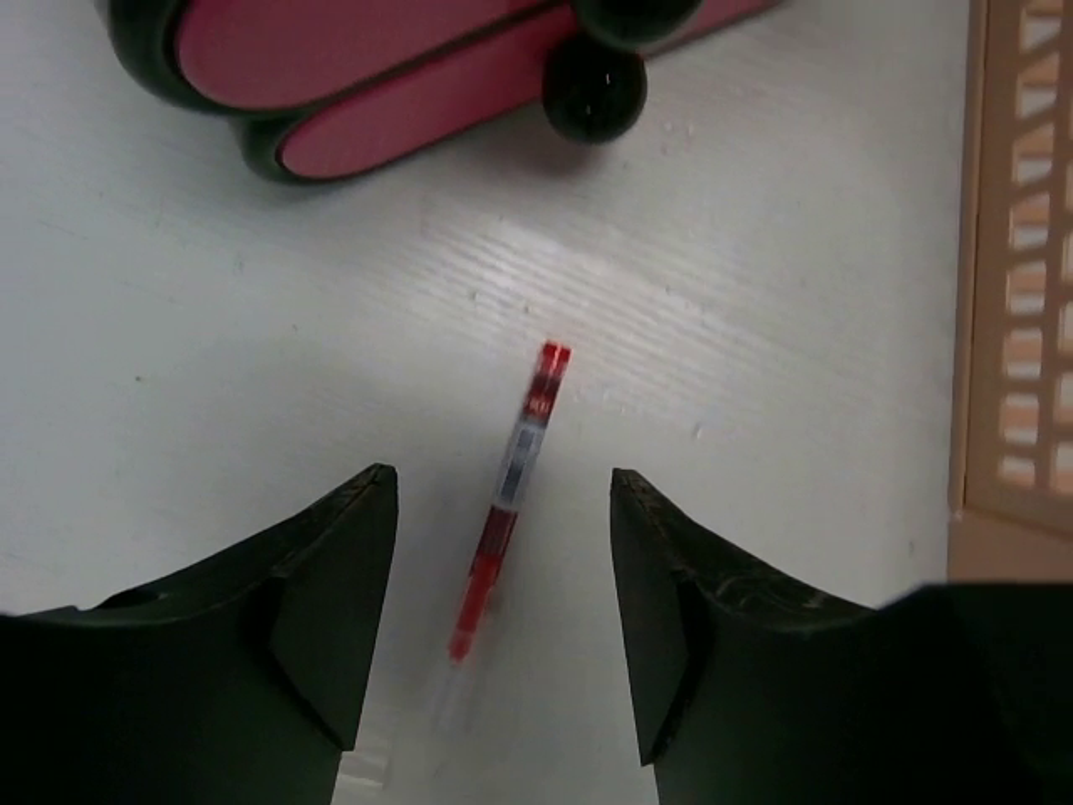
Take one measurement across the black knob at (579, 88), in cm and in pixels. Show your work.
True span ≈ 2.9 cm
Edge pixels: (543, 76), (640, 108)
Span in pixels = √((640 − 543)² + (108 − 76)²) = 102 px
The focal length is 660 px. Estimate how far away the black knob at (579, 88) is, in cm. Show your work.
Distance = focal length × true span ÷ span in pixels = 660 × 2.9 ÷ 102 = 18.8 cm
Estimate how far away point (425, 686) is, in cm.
23.2
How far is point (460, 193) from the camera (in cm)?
22.2
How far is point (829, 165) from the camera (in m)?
0.226
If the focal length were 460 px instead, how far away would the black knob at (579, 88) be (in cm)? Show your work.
Distance = focal length × true span ÷ span in pixels = 460 × 2.9 ÷ 102 = 13.1 cm
